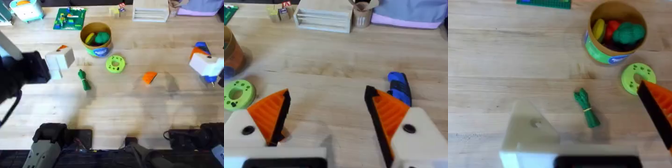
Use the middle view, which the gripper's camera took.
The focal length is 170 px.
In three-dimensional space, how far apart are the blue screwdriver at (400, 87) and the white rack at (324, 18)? roughly 32.1 cm
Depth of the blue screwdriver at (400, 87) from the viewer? roughly 41.8 cm
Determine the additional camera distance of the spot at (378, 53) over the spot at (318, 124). roughly 10.6 cm
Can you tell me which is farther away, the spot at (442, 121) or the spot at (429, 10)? the spot at (429, 10)
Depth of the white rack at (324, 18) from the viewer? roughly 55.3 cm
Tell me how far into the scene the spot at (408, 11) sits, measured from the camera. roughly 52.3 cm
